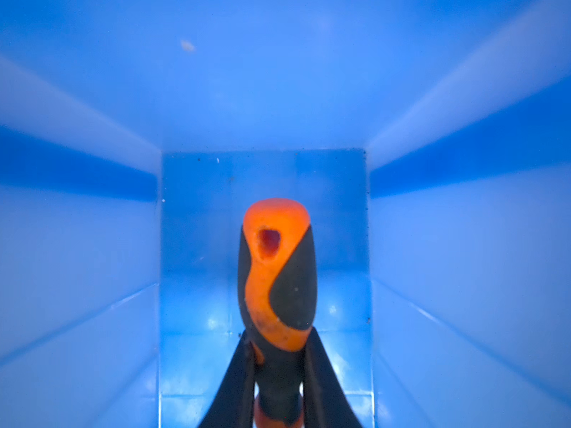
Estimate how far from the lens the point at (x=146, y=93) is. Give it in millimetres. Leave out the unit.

73

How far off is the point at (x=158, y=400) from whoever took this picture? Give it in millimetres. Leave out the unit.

141

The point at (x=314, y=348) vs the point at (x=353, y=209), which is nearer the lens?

point at (x=314, y=348)

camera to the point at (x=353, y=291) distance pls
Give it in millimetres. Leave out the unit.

146

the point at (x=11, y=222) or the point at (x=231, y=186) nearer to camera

point at (x=11, y=222)

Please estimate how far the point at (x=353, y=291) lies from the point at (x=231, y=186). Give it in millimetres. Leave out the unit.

94

